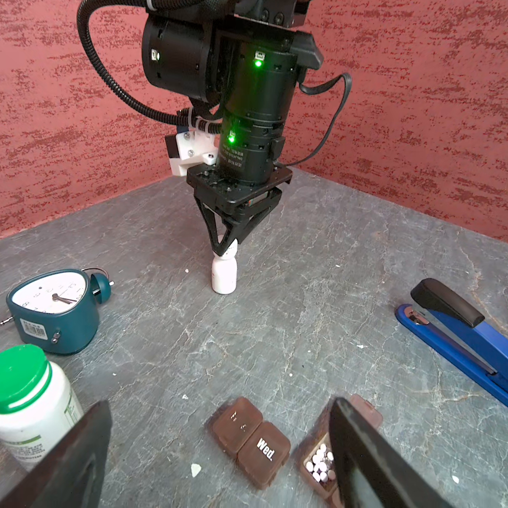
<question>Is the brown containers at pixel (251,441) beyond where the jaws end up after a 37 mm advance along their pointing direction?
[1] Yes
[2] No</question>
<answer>1</answer>
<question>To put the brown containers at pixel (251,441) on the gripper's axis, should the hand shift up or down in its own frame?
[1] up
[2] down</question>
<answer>2</answer>
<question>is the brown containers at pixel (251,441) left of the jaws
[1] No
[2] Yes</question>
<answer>1</answer>
